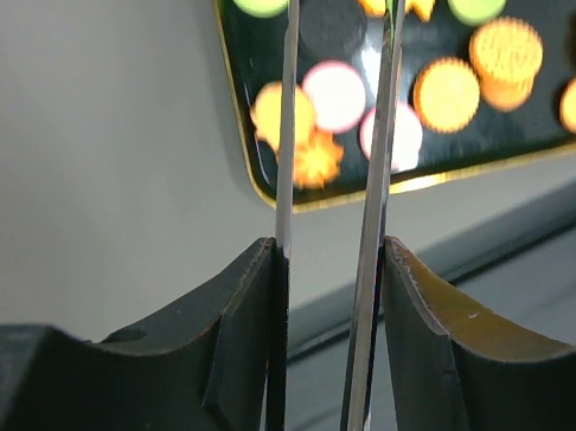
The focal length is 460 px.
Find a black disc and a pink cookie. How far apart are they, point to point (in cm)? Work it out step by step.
Black disc: pixel (333, 19), depth ≈ 30.8 cm
Pink cookie: pixel (333, 87), depth ≈ 30.7 cm
Difference across the image ≈ 4.5 cm
Depth difference = 30.8 − 30.7 = 0.1 cm
Distance = √(difference across the image² + depth difference²) = √(4.5² + 0.1²) = 4.5 cm
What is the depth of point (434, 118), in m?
0.323
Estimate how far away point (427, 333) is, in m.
0.081
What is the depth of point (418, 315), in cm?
8.8
